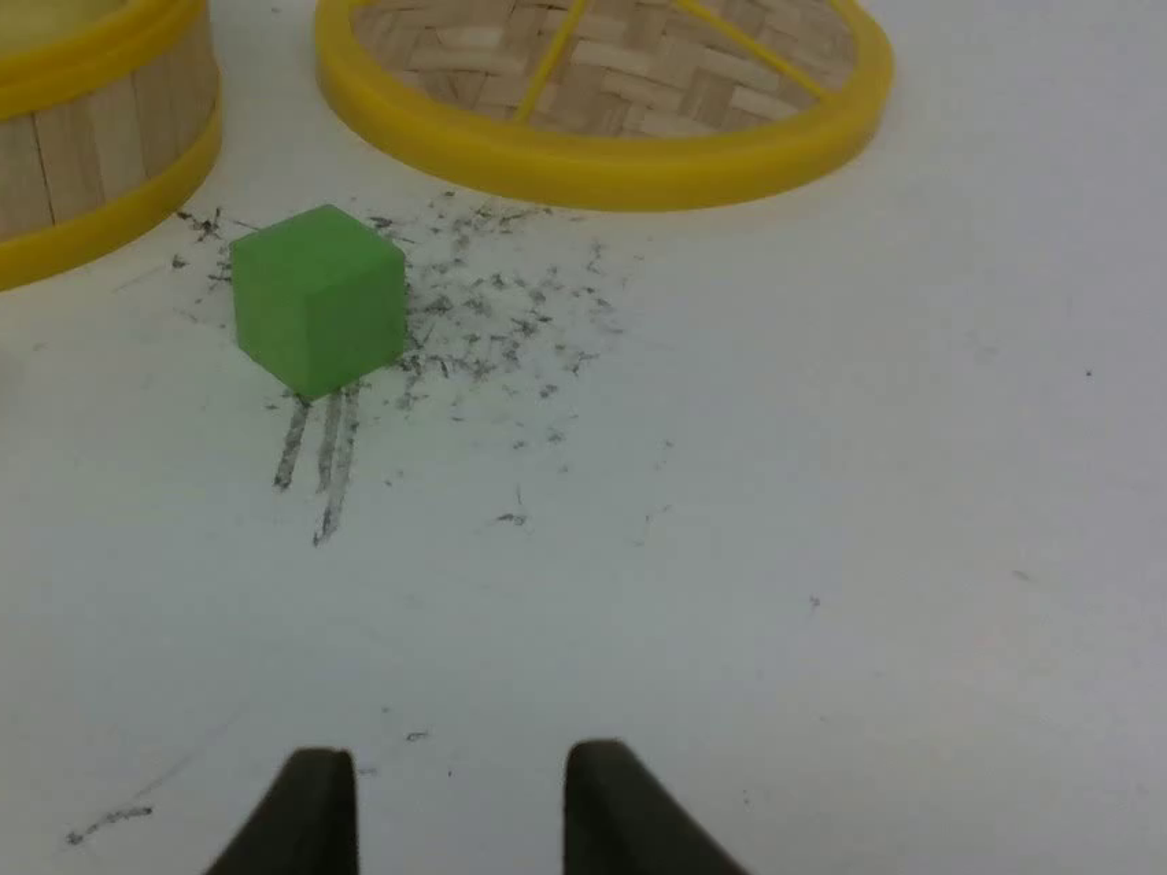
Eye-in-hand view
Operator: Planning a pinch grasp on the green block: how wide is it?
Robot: Around 4.8 centimeters.
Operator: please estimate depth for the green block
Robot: Around 32.0 centimeters.
